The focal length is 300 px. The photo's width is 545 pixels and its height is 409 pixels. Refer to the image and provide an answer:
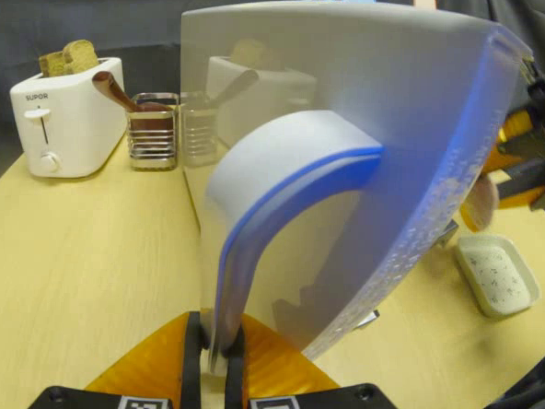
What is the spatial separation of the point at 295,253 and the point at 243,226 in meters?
0.06

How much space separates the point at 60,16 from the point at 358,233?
2.541 ft

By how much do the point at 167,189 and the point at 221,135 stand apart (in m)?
0.23

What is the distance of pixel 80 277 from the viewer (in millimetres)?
237

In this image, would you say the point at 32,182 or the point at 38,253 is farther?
the point at 32,182

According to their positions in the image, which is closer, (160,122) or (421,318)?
(421,318)

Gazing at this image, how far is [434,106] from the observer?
5.2 cm

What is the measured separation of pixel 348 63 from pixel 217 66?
13.1 centimetres

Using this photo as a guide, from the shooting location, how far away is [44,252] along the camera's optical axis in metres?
0.25

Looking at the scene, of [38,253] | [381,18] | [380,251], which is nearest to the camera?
[381,18]

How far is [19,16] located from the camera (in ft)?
1.09

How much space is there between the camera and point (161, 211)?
347 mm

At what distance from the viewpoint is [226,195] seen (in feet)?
0.22

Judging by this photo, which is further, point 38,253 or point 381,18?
point 38,253

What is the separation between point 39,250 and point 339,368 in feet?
1.12

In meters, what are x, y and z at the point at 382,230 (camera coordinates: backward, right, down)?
(-0.075, 0.030, 0.008)

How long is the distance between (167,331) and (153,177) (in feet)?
1.13

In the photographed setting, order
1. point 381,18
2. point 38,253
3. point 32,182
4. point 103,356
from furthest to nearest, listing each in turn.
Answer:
point 32,182, point 38,253, point 103,356, point 381,18

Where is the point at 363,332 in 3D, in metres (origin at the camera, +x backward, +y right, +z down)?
(-0.245, 0.093, 0.136)

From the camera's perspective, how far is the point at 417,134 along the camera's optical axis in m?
0.06

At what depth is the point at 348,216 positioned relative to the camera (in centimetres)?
8.5

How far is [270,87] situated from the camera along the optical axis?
11.2 cm

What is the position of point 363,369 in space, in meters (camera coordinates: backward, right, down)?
(-0.210, 0.089, 0.163)
